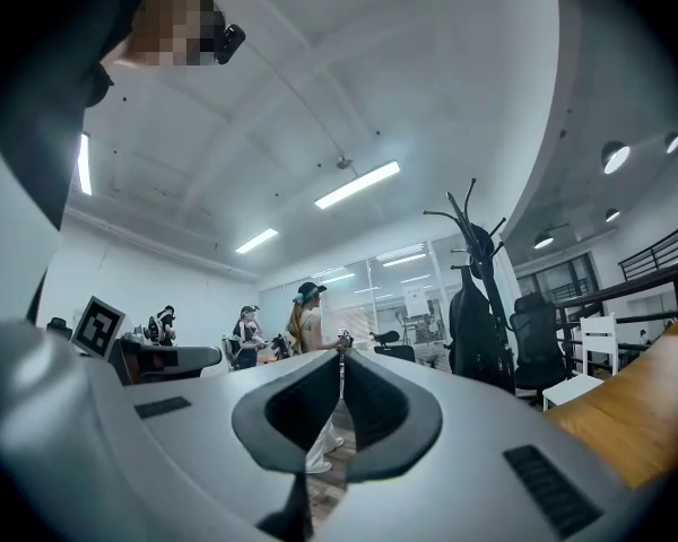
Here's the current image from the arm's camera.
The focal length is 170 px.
<question>For the point at (410, 134) and the point at (355, 221), which is farther from the camera?</question>
<answer>the point at (355, 221)</answer>
<question>For the point at (231, 199) and the point at (302, 140), which is farther from the camera?</question>
<answer>the point at (231, 199)</answer>
<question>For the point at (344, 164) and the point at (354, 267), which is farther from the camera?</question>
<answer>the point at (354, 267)</answer>
